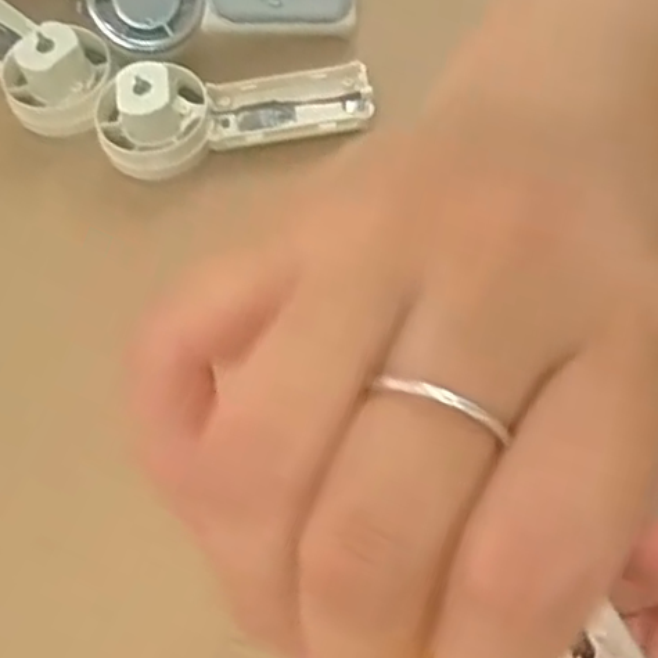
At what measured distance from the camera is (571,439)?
0.108 metres

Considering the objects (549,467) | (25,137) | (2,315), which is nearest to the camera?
(549,467)

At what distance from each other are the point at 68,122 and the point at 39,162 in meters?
0.018

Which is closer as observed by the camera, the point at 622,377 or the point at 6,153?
the point at 622,377

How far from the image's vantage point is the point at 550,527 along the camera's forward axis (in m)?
0.104

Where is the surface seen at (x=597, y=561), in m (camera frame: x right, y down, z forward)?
(0.031, 0.027, 0.103)

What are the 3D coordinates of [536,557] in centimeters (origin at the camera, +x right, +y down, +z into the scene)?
(2.4, 2.6, 10.4)

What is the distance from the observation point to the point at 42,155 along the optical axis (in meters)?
0.320

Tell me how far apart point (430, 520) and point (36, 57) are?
0.252 m

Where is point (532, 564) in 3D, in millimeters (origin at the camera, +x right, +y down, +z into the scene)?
(23, 27, 104)

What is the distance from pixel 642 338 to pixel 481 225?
2.5cm

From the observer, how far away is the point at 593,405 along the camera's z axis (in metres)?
0.110

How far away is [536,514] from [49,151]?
261 millimetres

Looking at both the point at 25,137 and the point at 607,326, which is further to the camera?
the point at 25,137

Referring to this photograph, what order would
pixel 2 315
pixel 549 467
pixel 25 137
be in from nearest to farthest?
pixel 549 467 < pixel 2 315 < pixel 25 137

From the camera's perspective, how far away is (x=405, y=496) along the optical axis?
108mm

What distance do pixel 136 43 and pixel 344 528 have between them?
0.818 feet

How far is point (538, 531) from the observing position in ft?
0.343

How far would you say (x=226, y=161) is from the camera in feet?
1.020

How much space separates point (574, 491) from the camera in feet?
0.346

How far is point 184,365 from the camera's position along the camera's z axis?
0.424 feet

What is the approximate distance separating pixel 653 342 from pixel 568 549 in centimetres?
2.9

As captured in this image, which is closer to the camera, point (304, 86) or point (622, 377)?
point (622, 377)
